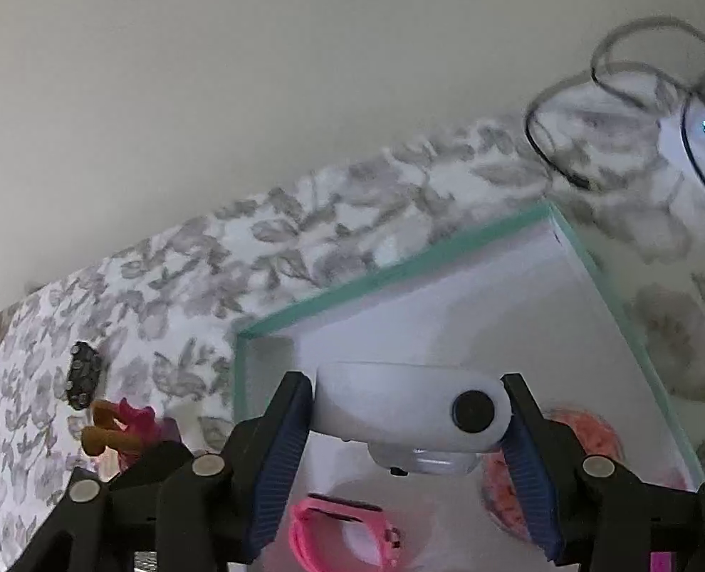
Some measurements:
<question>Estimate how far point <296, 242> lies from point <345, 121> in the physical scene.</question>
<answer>0.132 m</answer>
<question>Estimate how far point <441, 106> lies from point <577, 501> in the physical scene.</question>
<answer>0.384 m</answer>
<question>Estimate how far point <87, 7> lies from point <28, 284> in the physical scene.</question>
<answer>0.552 m</answer>
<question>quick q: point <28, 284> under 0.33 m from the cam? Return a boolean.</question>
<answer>False</answer>
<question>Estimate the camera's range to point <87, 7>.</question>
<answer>0.300 m</answer>
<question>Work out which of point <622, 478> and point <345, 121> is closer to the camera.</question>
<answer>Point <622, 478></answer>
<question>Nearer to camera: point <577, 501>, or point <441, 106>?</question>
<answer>Point <577, 501></answer>
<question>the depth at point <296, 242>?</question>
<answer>0.368 m</answer>
